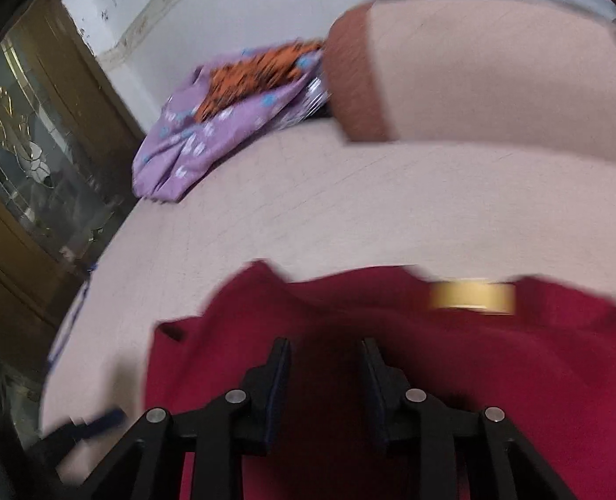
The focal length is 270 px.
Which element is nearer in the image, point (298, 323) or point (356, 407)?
point (356, 407)

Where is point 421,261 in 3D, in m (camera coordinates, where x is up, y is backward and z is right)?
(-0.007, -0.186, 0.083)

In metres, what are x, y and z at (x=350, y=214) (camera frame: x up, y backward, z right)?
(0.033, -0.252, 0.040)

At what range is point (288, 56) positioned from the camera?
453mm

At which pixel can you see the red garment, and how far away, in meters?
(513, 391), 0.080 meters

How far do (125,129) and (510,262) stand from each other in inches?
44.58

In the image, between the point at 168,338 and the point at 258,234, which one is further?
the point at 258,234

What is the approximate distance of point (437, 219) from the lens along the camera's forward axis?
207mm

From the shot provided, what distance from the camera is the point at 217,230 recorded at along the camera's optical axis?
1.049ft

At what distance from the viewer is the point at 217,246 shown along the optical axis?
0.298m

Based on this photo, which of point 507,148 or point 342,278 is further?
point 507,148

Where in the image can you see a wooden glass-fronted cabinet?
[21,158]

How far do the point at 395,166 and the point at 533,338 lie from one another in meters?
0.235

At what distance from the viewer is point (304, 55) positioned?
400mm

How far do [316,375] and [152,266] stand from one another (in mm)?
316

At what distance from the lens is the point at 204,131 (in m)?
0.414

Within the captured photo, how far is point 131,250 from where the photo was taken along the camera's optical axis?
0.414m

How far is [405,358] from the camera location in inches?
4.28

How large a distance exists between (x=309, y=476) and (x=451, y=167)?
0.952ft
